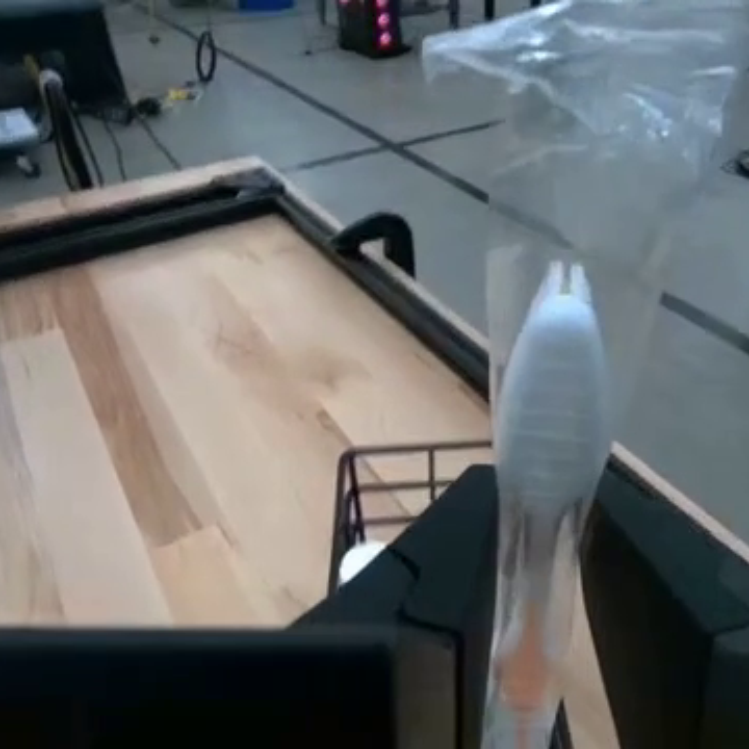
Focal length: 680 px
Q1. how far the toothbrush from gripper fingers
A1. 2.7 centimetres.

